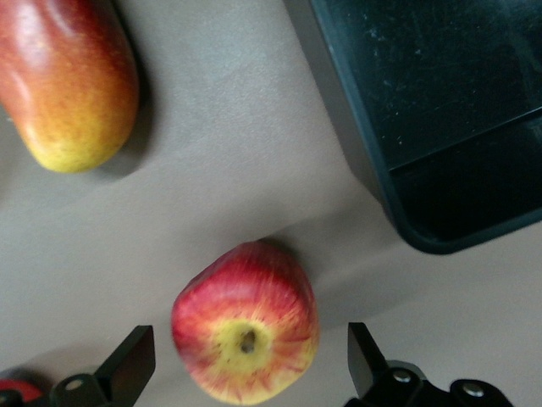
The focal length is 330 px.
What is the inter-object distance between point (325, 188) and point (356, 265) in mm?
49

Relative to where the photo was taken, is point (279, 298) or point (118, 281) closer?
point (279, 298)

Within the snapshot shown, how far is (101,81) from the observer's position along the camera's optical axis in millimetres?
142

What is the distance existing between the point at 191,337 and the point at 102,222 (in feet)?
0.33

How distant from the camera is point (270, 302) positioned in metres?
0.13

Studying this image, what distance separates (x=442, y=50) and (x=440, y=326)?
0.15 meters

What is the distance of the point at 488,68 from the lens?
16.8cm

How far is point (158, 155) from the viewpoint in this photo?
0.609 ft

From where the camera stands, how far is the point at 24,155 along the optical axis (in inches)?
7.50

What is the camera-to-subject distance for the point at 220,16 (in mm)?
172

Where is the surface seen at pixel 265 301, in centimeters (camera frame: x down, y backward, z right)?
(3.8, -13.3, -0.3)

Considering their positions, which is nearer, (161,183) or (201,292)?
(201,292)

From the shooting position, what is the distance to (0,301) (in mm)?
207

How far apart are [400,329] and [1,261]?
0.25 m

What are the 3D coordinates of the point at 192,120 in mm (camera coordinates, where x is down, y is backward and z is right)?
(-48, -182, -45)

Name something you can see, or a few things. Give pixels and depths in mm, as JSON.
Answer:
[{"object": "mango", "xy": [68, 81], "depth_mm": 136}, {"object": "apple", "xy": [245, 335], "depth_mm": 140}]

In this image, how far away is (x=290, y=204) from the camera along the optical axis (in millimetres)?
187

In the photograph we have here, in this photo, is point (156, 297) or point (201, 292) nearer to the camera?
point (201, 292)
